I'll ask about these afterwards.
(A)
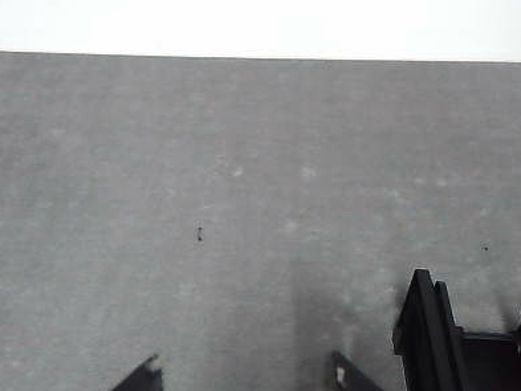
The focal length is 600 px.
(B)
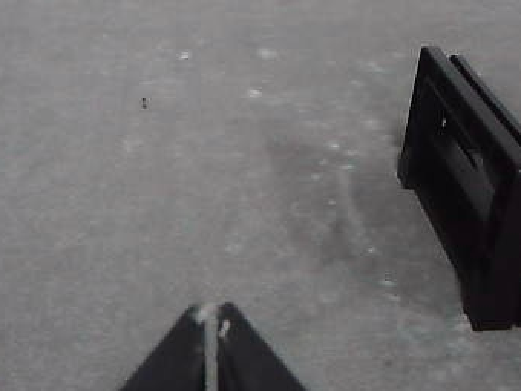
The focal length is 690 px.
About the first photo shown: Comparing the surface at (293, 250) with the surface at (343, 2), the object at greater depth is the surface at (343, 2).
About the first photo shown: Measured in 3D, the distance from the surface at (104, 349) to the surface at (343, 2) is 45.9 centimetres.
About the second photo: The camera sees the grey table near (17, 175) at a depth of 38.8 centimetres.
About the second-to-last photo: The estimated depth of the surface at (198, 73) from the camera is 69.4 centimetres.
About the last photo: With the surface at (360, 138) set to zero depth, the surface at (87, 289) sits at -12.6 centimetres.
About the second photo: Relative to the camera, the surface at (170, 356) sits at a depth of 10.1 centimetres.
